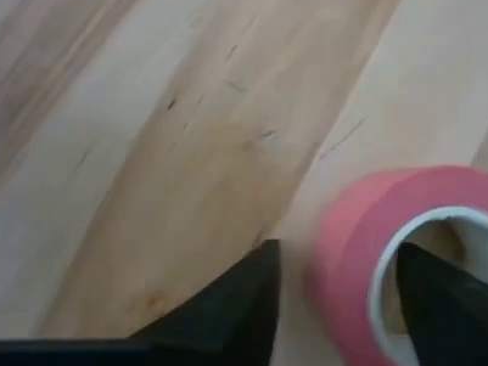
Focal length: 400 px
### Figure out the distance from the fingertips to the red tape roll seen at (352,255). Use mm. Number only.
15

